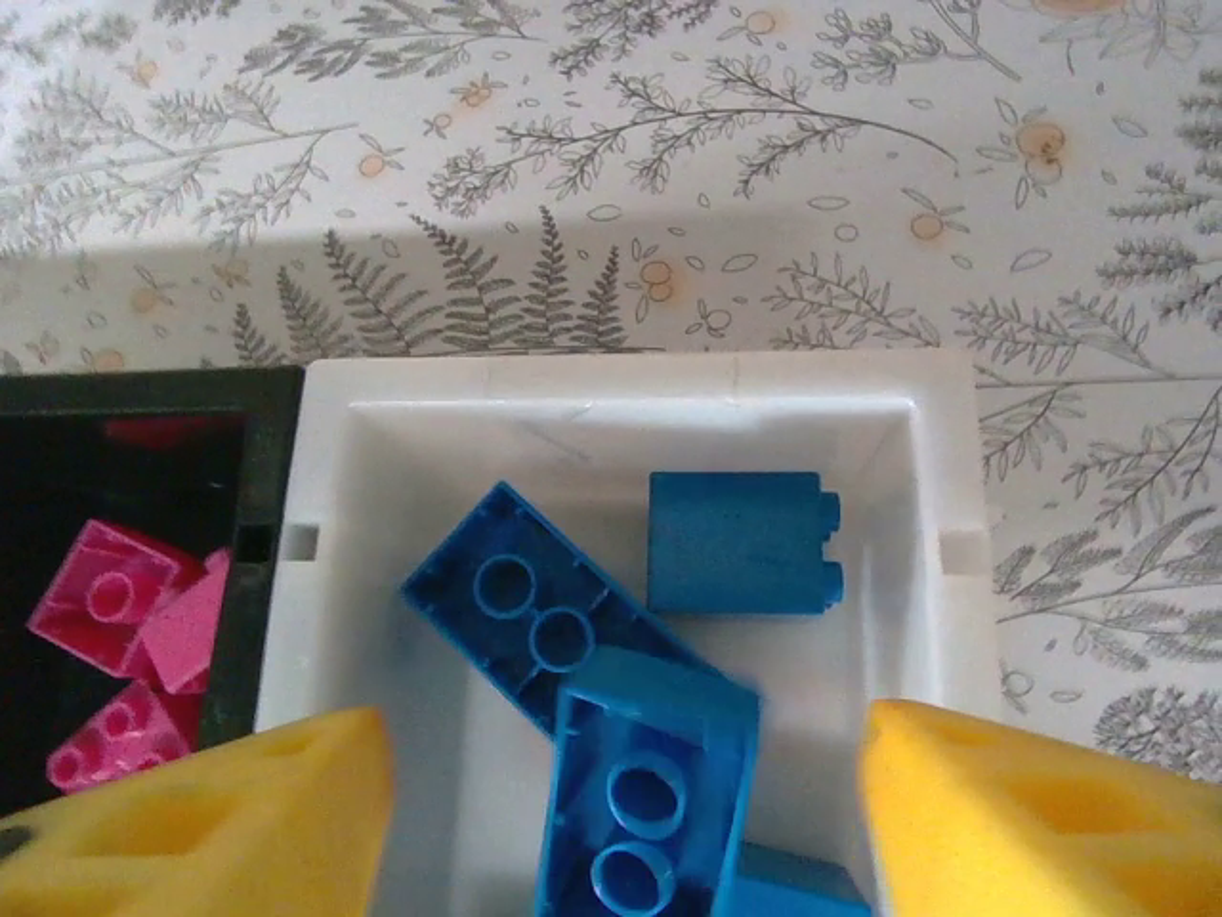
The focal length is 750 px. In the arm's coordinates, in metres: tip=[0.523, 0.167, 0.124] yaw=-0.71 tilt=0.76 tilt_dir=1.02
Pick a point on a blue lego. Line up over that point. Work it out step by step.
Blue lego: pixel (655, 734)
Going straight down, the gripper lands at: (659, 728)
Offset right in the picture ≈ -0.001 m
Offset up in the picture ≈ -0.002 m
Picture right, in the arm's axes = (cos(yaw), sin(yaw)) = (cos(-0.71), sin(-0.71)) = (0.758, -0.652)
Picture up, in the arm's axes = (-sin(yaw), cos(yaw)) = (0.652, 0.758)
Move = offset right × picture right + offset up × picture up = -0.001 × (0.758, -0.652) + (-0.002) × (0.652, 0.758) = (-0.002, -0.001) m
New position = tip + move = (0.523, 0.167) + (-0.002, -0.001) = (0.521, 0.166) m
Distance to move = √((-0.002)² + (-0.001)²) = 0.002 m
Lined up before the move (within 0.02 m)? 0.002 < 0.02, so yes
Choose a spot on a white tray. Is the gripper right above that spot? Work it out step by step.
White tray: pixel (405, 440)
Going straight down, the gripper lands at: (659, 728)
Offset right in the picture ≈ -0.048 m
Offset up in the picture ≈ 0.054 m
Picture right, in the arm's axes = (cos(yaw), sin(yaw)) = (cos(-0.71), sin(-0.71)) = (0.758, -0.652)
Picture up, in the arm's axes = (-sin(yaw), cos(yaw)) = (0.652, 0.758)
Move = offset right × picture right + offset up × picture up = -0.048 × (0.758, -0.652) + 0.054 × (0.652, 0.758) = (-0.001, 0.072) m
New position = tip + move = (0.523, 0.167) + (-0.001, 0.072) = (0.522, 0.239) m
Distance to move = √((-0.001)² + 0.072²) = 0.072 m
Lined up (within 0.02 m)? 0.072 ≥ 0.02, so no
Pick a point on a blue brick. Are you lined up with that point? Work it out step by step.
Blue brick: pixel (506, 587)
Going straight down, the gripper lands at: (659, 728)
Offset right in the picture ≈ -0.033 m
Offset up in the picture ≈ 0.028 m
Picture right, in the arm's axes = (cos(yaw), sin(yaw)) = (cos(-0.71), sin(-0.71)) = (0.758, -0.652)
Picture up, in the arm's axes = (-sin(yaw), cos(yaw)) = (0.652, 0.758)
Move = offset right × picture right + offset up × picture up = -0.033 × (0.758, -0.652) + 0.028 × (0.652, 0.758) = (-0.007, 0.043) m
New position = tip + move = (0.523, 0.167) + (-0.007, 0.043) = (0.516, 0.210) m
Distance to move = √((-0.007)² + 0.043²) = 0.044 m
Lined up (within 0.02 m)? 0.044 ≥ 0.02, so no
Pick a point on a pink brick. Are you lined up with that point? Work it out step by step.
Pink brick: pixel (142, 730)
Going straight down, the gripper lands at: (659, 728)
Offset right in the picture ≈ -0.135 m
Offset up in the picture ≈ -0.001 m
Picture right, in the arm's axes = (cos(yaw), sin(yaw)) = (cos(-0.71), sin(-0.71)) = (0.758, -0.652)
Picture up, in the arm's axes = (-sin(yaw), cos(yaw)) = (0.652, 0.758)
Move = offset right × picture right + offset up × picture up = -0.135 × (0.758, -0.652) + (-0.001) × (0.652, 0.758) = (-0.103, 0.087) m
New position = tip + move = (0.523, 0.167) + (-0.103, 0.087) = (0.420, 0.254) m
Distance to move = √((-0.103)² + 0.087²) = 0.135 m
Lined up (within 0.02 m)? 0.135 ≥ 0.02, so no
